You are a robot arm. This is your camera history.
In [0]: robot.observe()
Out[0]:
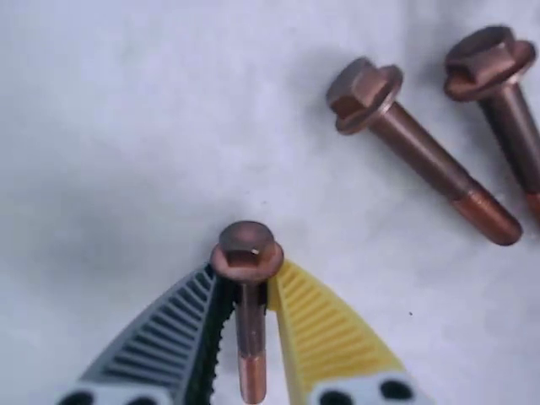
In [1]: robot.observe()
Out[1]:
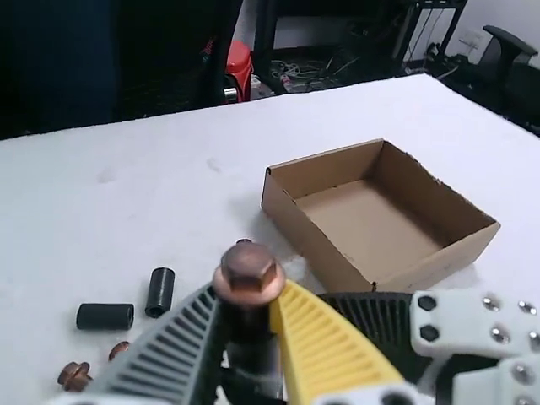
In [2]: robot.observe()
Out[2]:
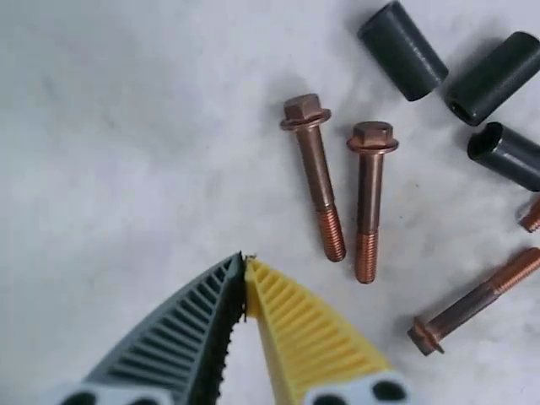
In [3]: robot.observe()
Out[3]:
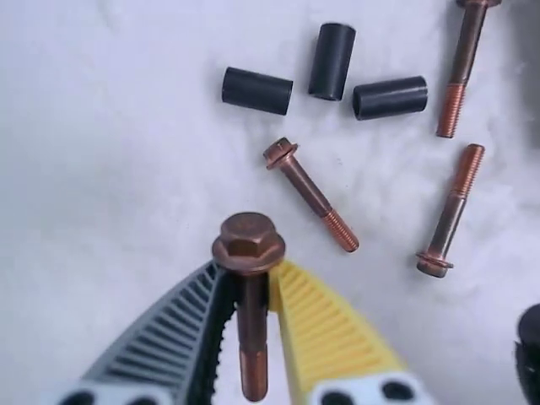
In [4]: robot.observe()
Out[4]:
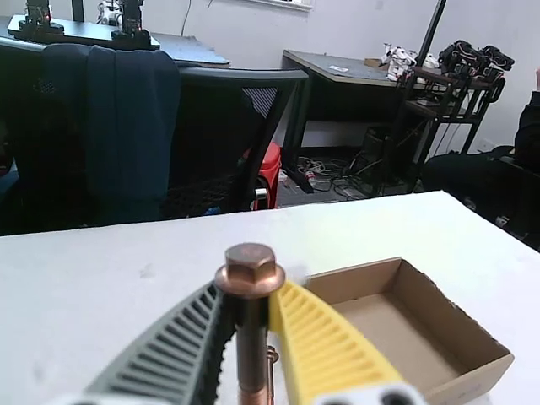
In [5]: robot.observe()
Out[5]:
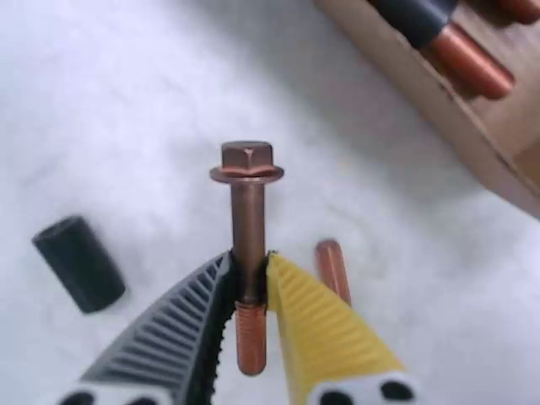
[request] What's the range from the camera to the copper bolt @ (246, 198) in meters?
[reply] approx. 0.108 metres
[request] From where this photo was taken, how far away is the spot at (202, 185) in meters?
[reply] approx. 0.141 metres
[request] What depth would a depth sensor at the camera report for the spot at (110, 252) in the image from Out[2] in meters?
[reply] approx. 0.174 metres
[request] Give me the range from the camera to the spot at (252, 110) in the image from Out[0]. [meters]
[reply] approx. 0.109 metres
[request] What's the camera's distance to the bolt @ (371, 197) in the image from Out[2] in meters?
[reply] approx. 0.164 metres
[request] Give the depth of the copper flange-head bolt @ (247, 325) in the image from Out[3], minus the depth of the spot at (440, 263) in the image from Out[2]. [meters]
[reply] -0.069 metres
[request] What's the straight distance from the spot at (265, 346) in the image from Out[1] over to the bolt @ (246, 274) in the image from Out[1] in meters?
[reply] approx. 0.029 metres
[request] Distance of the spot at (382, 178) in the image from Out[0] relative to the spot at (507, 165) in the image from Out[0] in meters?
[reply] approx. 0.037 metres
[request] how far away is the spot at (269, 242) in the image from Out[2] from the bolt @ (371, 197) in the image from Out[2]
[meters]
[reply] approx. 0.050 metres
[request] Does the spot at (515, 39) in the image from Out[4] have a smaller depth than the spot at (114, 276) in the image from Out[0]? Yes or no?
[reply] no
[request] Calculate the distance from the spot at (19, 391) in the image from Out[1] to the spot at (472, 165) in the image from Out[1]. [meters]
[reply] approx. 0.517 metres
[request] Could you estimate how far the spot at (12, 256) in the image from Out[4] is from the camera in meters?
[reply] approx. 0.430 metres
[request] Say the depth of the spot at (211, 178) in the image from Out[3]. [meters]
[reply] approx. 0.213 metres
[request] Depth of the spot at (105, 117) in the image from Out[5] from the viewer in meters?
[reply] approx. 0.134 metres
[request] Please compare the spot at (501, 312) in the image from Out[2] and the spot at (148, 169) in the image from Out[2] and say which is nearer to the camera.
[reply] the spot at (148, 169) in the image from Out[2]
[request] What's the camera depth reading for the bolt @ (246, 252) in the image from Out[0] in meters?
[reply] approx. 0.106 metres
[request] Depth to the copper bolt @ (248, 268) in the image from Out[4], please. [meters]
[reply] approx. 0.106 metres
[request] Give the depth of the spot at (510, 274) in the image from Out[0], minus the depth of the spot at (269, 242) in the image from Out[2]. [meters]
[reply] -0.048 metres
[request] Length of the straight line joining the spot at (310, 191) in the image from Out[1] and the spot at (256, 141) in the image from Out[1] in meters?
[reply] approx. 0.114 metres
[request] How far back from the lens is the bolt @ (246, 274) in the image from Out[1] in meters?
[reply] approx. 0.104 metres
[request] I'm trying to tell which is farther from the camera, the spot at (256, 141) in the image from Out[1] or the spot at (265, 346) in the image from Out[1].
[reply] the spot at (256, 141) in the image from Out[1]
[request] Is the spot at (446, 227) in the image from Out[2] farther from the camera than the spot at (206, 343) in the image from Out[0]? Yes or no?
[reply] yes
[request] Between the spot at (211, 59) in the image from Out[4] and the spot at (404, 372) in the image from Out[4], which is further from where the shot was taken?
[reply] the spot at (211, 59) in the image from Out[4]
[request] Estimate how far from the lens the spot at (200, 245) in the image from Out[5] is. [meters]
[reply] approx. 0.149 metres
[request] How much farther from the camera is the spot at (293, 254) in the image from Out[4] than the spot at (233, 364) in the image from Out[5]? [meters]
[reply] 0.340 metres
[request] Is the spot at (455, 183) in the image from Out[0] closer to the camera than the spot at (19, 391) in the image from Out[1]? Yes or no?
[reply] yes
